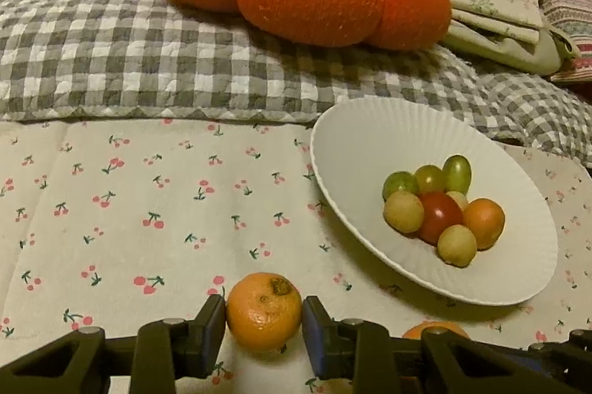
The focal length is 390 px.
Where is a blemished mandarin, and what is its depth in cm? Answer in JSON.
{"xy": [263, 312], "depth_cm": 14.9}
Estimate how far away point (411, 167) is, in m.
0.31
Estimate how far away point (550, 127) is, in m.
0.39
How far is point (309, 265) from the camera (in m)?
0.23
